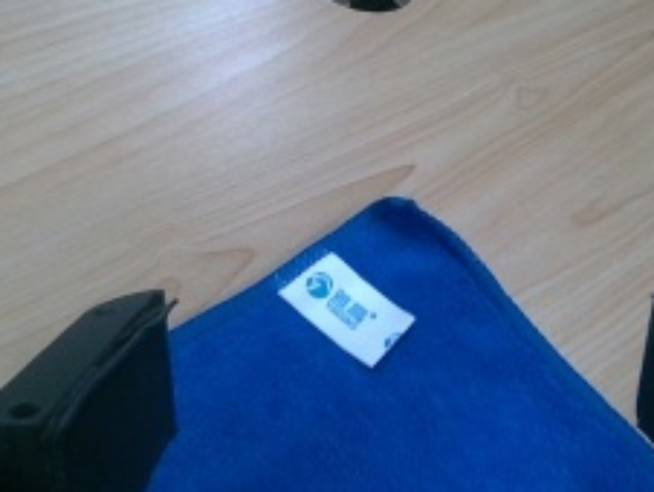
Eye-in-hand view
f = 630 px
Guess the length of the small white label.
Answer: 0.033m
gripper aperture needed for the small white label?
Answer: 0.020m
Guess how far the small white label is from the lens.
Answer: 0.185m
